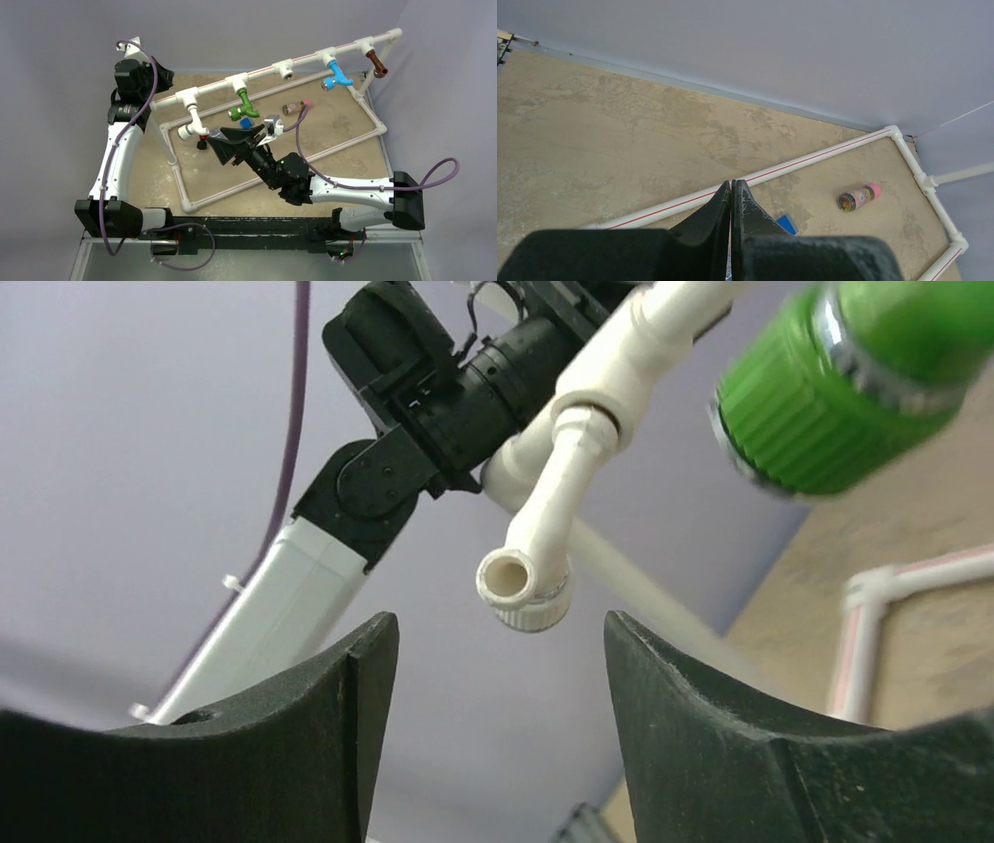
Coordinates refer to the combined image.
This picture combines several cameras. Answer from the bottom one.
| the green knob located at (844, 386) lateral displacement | 6.4 cm right |
